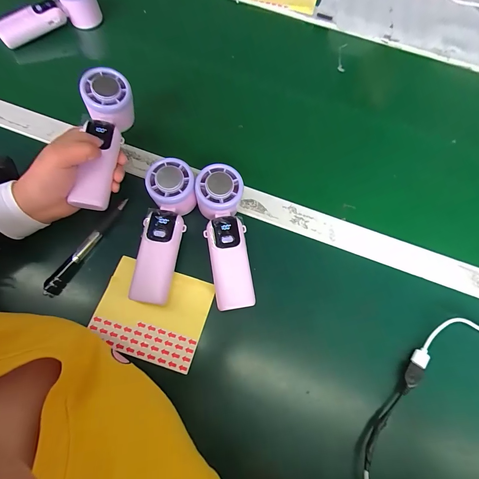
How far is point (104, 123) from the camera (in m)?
0.318
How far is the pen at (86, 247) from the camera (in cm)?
34.2
